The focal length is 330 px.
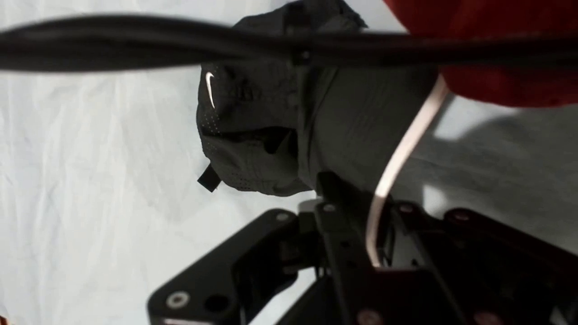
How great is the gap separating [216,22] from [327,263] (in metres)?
0.269

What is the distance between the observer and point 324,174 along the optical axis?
16.2cm

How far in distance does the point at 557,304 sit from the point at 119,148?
0.410 meters

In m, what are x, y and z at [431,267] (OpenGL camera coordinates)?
(0.038, -0.028, -0.090)

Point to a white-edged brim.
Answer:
(320, 119)

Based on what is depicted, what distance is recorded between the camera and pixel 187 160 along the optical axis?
347mm

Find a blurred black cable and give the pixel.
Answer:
(253, 48)

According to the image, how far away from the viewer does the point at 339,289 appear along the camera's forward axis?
0.257ft

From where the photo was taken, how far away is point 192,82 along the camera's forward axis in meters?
0.323

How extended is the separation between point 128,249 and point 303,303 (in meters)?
0.400

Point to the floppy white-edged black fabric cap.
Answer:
[280, 108]

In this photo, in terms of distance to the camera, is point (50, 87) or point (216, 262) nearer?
point (216, 262)

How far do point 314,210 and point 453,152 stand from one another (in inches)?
6.01

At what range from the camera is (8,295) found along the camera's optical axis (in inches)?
23.46

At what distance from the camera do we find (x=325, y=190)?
146 mm

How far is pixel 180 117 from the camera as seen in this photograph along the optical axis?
339 mm

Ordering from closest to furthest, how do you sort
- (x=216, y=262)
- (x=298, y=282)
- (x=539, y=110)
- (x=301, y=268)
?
(x=216, y=262)
(x=301, y=268)
(x=539, y=110)
(x=298, y=282)

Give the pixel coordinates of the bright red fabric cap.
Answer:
(505, 88)

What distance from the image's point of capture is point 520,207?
22.2 centimetres

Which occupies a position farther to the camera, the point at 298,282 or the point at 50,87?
the point at 50,87

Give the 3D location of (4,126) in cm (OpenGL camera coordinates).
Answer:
(-42.2, 5.5, -48.9)
